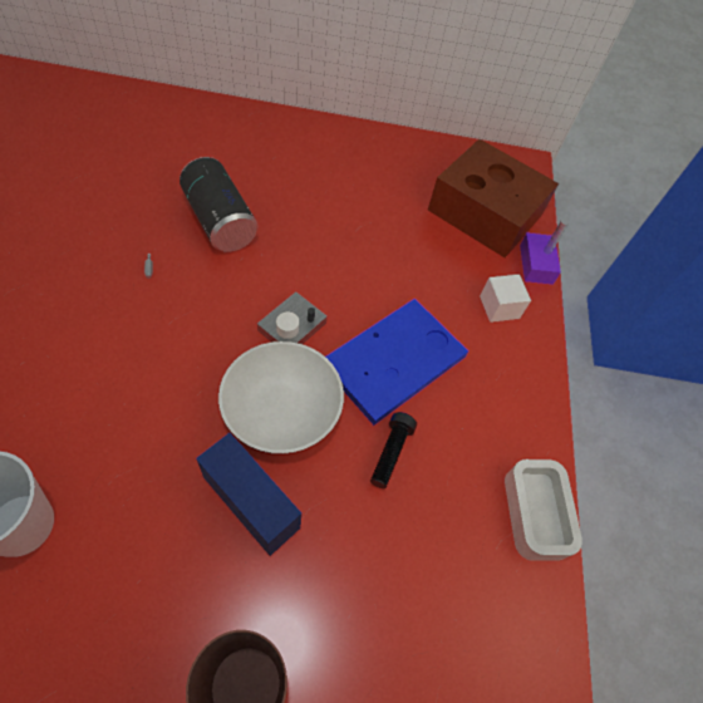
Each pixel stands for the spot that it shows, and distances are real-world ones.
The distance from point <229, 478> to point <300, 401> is 5.6 inches.
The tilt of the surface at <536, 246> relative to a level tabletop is 1°.
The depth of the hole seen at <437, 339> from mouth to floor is 0.2 inches.
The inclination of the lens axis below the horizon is 59°.
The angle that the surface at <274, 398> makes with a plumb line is 90°.
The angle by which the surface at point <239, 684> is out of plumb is 90°.
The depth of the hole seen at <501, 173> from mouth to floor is 0.4 inches.
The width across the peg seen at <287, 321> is 1.1 inches.
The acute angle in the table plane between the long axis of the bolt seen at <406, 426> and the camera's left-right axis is 67°.
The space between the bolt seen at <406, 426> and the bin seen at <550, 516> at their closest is 4.5 inches.
